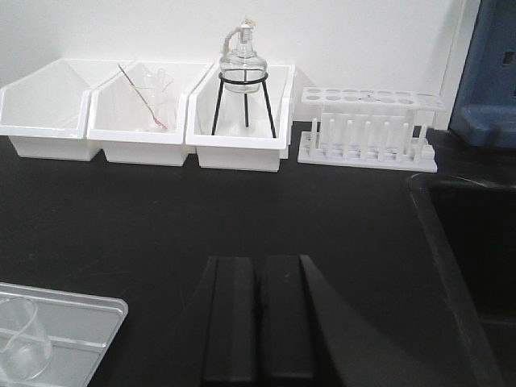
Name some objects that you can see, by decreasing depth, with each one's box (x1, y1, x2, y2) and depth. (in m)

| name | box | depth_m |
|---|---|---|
| clear glass beaker | [135, 69, 176, 132] | 0.739 |
| white plastic bin | [0, 59, 128, 160] | 0.728 |
| white plastic bin | [87, 61, 212, 166] | 0.686 |
| white test tube rack | [298, 87, 445, 172] | 0.647 |
| glass alcohol burner | [219, 19, 267, 94] | 0.627 |
| black sink | [410, 175, 516, 387] | 0.614 |
| white plastic bin | [186, 65, 295, 172] | 0.595 |
| gray metal tray | [0, 282, 128, 387] | 0.381 |
| clear glass beaker | [0, 297, 52, 382] | 0.363 |

